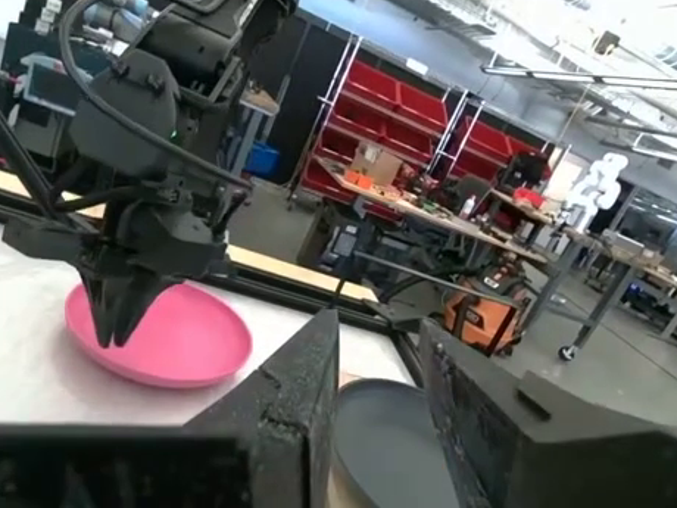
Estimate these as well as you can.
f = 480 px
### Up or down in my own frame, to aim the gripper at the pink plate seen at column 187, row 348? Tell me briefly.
Go down.

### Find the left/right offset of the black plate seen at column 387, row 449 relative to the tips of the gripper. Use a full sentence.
Taken left-right from the claw, the black plate seen at column 387, row 449 is located 0.042 m right.

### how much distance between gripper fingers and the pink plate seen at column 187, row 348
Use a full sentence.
The pink plate seen at column 187, row 348 lies roughly 0.433 m from the fingertips.

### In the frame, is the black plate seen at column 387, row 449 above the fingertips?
No.

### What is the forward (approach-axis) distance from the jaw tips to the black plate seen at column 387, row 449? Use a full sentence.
Looking down the gripper's axis, the fingertips are behind the black plate seen at column 387, row 449 by 0.226 m.

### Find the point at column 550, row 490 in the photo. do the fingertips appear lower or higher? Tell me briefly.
The fingertips are higher in the photo.

